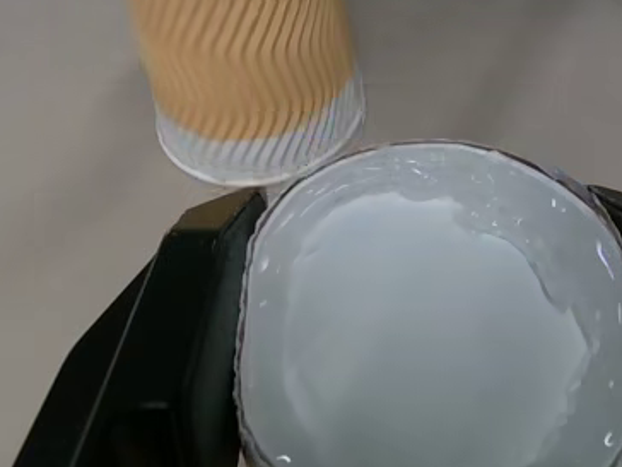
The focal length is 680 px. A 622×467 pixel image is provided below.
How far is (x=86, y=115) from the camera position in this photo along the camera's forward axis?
0.231 m

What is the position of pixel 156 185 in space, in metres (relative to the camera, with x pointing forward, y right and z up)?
(0.209, -0.047, 0.015)

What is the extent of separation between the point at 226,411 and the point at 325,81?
0.445ft

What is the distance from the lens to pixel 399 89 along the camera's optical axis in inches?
8.81

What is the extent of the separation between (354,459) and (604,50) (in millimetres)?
204

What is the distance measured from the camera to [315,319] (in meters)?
0.077

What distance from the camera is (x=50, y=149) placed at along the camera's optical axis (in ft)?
0.733

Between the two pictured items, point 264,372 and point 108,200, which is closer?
point 264,372

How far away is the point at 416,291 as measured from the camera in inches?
3.08

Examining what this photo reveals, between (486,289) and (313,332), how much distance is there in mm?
20

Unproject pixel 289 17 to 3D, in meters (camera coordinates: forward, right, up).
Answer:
(0.175, -0.006, 0.057)

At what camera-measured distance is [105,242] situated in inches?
7.79

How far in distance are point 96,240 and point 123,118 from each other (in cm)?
5.0

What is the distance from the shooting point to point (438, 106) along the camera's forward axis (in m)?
0.217

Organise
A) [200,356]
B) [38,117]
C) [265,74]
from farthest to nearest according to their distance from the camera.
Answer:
1. [38,117]
2. [265,74]
3. [200,356]

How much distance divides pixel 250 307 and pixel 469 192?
0.029 metres

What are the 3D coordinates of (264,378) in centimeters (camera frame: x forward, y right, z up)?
(7.3, -0.5, -1.5)

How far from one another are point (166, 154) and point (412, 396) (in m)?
0.160

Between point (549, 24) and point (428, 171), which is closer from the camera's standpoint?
point (428, 171)

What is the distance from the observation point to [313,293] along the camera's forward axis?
0.079 meters

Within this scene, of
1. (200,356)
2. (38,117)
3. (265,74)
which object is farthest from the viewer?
(38,117)

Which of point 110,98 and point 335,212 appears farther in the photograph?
point 110,98

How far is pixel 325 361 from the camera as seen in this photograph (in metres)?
0.075
